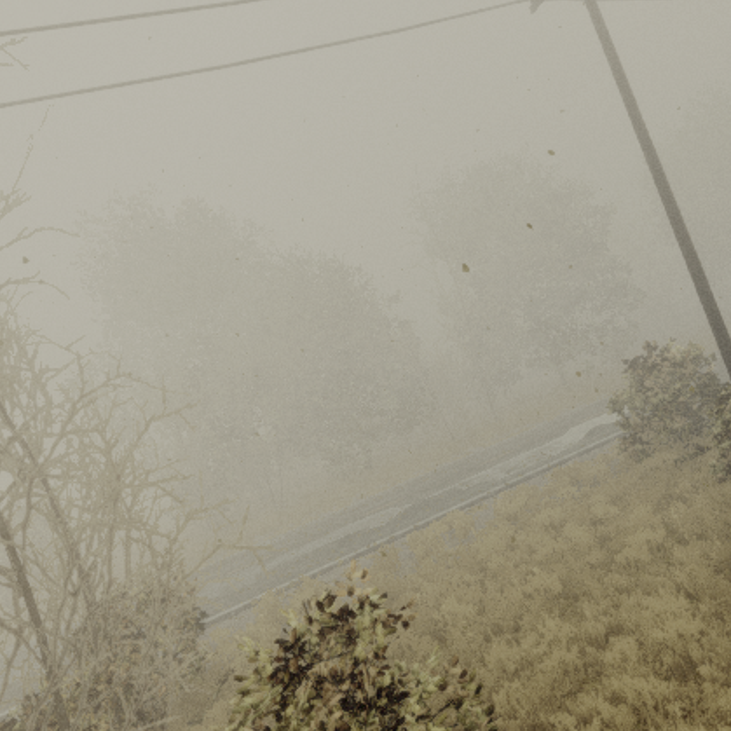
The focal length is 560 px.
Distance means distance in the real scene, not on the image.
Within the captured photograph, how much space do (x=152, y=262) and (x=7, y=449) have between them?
80.1 ft

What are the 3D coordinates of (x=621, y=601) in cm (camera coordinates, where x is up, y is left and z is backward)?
(-349, -384, -850)

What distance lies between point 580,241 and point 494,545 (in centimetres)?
2575

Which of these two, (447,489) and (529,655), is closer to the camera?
(529,655)

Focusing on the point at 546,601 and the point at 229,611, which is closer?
the point at 546,601

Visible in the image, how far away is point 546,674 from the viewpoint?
7094 millimetres

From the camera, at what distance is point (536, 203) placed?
34.8m

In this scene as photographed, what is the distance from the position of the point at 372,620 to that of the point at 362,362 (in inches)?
1106

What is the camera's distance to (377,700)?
210 inches

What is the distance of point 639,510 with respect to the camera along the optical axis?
11.3 meters

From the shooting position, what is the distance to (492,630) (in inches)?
380

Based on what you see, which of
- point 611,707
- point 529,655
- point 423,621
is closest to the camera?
point 611,707

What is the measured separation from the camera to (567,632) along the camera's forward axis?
815cm

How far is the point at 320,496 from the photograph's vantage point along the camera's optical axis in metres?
29.7

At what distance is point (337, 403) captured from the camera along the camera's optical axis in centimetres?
2993

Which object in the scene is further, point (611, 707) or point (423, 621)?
point (423, 621)

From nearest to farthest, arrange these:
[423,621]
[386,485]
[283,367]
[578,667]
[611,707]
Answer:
[611,707] < [578,667] < [423,621] < [386,485] < [283,367]

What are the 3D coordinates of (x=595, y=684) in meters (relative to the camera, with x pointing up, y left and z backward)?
(-3.82, -2.78, -6.94)

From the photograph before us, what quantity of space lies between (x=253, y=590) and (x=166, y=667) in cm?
665

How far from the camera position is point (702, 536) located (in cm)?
1035

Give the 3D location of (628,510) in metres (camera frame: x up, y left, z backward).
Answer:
(-2.99, -5.52, -11.77)

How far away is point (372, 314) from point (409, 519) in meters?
17.7
